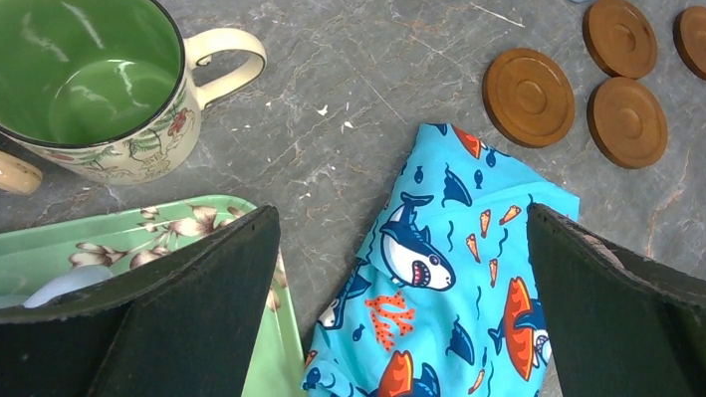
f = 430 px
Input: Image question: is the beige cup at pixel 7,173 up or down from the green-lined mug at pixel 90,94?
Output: down
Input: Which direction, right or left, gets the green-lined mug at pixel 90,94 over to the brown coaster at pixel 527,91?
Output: right
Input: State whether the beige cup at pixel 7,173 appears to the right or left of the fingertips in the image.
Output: left
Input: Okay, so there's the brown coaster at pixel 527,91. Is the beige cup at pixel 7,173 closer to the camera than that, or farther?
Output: closer
